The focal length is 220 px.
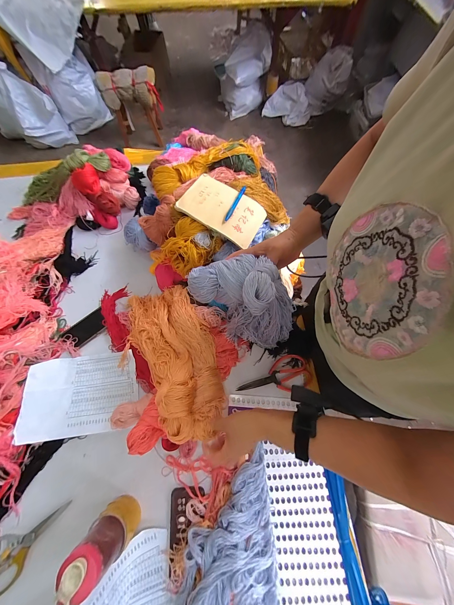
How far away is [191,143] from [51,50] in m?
2.047

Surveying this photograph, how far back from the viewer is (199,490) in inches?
20.11

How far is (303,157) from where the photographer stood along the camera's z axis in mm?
1815

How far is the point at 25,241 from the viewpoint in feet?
2.547

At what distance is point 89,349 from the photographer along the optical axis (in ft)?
2.095

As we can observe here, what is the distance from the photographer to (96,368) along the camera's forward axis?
621 mm

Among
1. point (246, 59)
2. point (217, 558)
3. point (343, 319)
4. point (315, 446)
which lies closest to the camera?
point (343, 319)

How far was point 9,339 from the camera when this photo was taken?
2.002ft

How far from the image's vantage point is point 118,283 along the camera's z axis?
0.722 m

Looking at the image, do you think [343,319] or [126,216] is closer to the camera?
[343,319]

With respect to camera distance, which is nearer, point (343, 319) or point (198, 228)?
point (343, 319)

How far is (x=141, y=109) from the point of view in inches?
70.81

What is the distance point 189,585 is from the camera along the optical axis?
1.405 ft

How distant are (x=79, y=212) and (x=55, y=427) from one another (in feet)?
2.191

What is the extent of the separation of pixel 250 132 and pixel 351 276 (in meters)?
2.429

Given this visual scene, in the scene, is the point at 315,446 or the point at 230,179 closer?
the point at 315,446

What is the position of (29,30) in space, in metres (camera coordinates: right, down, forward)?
(-1.473, -2.031, 1.607)

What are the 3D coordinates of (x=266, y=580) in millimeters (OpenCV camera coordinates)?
(81, 571, 442)

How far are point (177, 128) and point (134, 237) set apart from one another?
1.903 meters

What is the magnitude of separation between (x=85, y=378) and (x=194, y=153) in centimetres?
87.5

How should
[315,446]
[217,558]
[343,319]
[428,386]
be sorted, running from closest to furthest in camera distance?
[428,386]
[343,319]
[315,446]
[217,558]

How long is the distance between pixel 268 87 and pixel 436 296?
2.616 metres

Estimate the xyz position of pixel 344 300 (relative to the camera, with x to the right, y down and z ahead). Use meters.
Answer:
(0.135, -0.002, 0.249)
